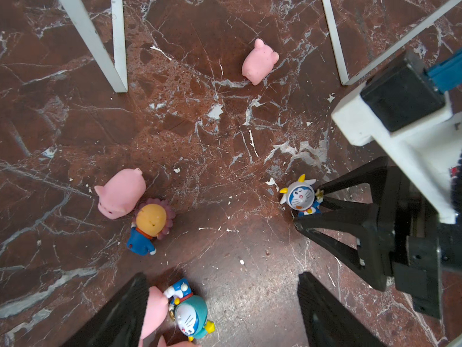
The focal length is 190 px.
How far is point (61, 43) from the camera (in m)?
0.211
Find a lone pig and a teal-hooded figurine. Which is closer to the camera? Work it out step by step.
Lone pig: at (259, 61), depth ~ 22.1 cm
Teal-hooded figurine: at (191, 315), depth ~ 16.5 cm
Comparison: 16.5 < 22.1
Closer: teal-hooded figurine
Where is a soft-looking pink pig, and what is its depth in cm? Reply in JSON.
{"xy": [153, 309], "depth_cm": 16.5}
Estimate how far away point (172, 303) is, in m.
0.180
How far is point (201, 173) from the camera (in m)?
0.214
